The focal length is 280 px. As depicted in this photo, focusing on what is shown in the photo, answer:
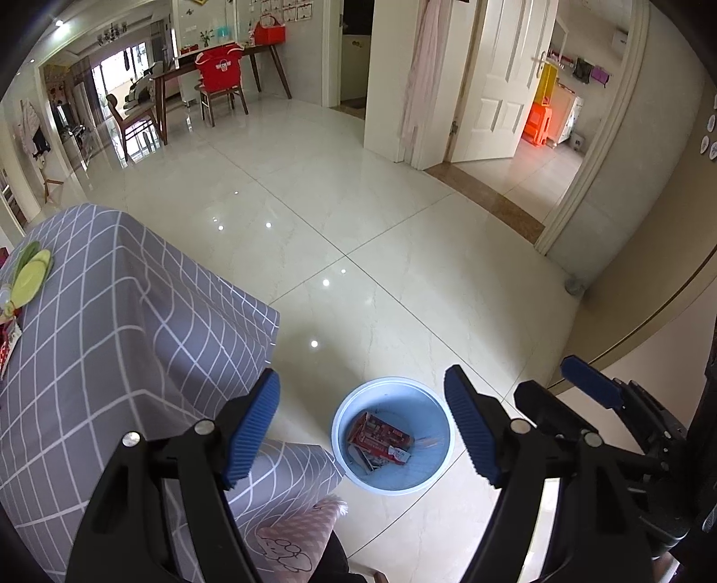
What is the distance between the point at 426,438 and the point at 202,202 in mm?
1459

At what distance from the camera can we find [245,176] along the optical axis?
1360mm

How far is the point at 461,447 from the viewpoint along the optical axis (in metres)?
0.68

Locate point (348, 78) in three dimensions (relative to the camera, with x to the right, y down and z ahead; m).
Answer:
(-0.111, -2.061, 1.967)

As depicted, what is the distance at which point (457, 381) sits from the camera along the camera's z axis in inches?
3.94

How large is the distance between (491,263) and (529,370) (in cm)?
48.6

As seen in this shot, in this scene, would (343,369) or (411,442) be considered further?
(343,369)

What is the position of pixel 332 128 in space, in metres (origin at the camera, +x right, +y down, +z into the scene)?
(-0.210, -1.280, 1.777)

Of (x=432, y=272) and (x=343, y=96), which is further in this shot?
(x=343, y=96)

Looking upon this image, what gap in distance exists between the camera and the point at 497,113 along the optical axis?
1.33 metres

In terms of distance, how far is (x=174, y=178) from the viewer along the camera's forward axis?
1391 millimetres

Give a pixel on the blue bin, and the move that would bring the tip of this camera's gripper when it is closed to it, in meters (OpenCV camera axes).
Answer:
(392,442), offset (0.084, 0.340, 0.518)

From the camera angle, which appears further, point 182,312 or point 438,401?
point 438,401

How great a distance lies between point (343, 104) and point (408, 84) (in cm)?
137.8

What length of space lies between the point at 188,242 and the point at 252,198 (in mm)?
387

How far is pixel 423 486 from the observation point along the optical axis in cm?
41.3

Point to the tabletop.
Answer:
(112, 323)

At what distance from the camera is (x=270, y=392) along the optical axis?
0.10m

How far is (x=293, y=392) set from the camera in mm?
752
